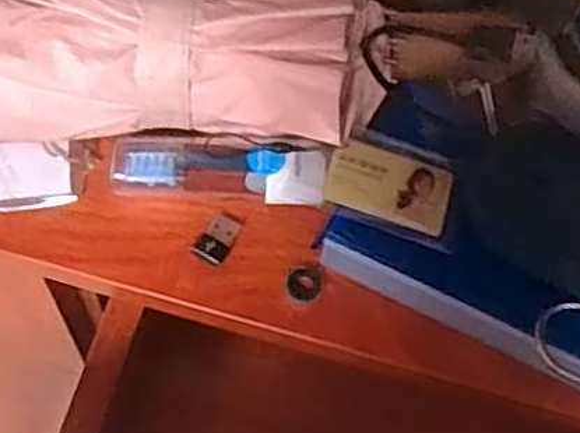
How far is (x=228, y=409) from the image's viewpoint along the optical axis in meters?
0.505

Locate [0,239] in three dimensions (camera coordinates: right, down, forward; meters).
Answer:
(-0.127, 0.010, 0.351)

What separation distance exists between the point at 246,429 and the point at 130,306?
0.146 metres

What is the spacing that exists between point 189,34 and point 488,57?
0.129 meters

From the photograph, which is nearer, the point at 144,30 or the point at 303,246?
the point at 144,30

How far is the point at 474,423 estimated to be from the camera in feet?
1.705

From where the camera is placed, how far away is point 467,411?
1.713 ft

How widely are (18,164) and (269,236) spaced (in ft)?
0.385

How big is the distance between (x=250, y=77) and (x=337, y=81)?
0.036 metres

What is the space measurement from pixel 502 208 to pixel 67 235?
0.184 metres

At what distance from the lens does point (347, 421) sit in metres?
0.520

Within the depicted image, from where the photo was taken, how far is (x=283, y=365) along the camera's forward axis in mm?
519

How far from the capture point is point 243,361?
512 mm

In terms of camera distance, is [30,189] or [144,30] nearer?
[144,30]

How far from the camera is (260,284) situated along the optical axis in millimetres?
349

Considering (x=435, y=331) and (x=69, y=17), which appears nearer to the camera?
(x=69, y=17)

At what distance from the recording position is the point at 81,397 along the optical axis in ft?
1.270

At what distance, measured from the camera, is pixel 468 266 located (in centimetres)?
34.0

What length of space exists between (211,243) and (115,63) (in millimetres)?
87

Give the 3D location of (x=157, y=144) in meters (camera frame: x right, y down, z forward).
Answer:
(-0.058, -0.032, 0.353)

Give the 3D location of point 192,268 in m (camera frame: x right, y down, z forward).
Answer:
(-0.042, 0.022, 0.347)
